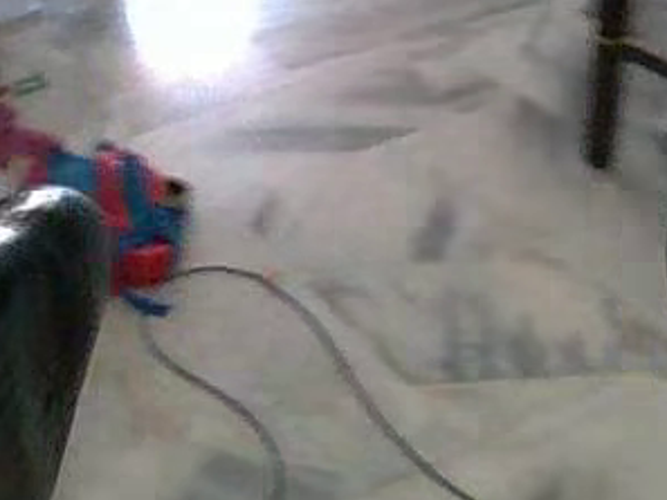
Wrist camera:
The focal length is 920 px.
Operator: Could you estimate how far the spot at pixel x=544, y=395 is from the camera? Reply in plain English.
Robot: The spot at pixel x=544, y=395 appears at a camera distance of 1011 millimetres.
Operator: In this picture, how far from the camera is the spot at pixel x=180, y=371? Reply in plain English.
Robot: The distance from the camera to the spot at pixel x=180, y=371 comes out to 1093 millimetres.
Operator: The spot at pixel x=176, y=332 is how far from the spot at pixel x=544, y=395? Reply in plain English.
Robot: The Euclidean distance from the spot at pixel x=544, y=395 to the spot at pixel x=176, y=332 measures 450 millimetres.
